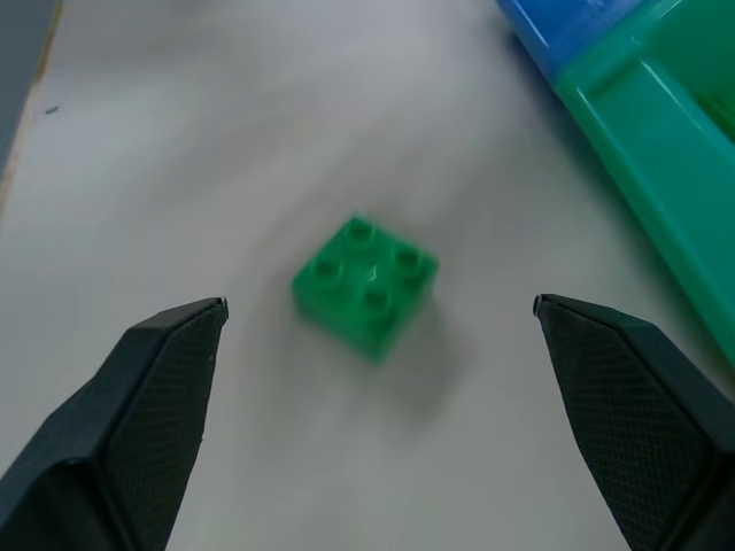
the point at 60,64 distance to camera ... 207 millimeters
the point at 349,189 camera distance ... 179 millimeters
the point at 624,522 distance from viewpoint ... 71 millimeters
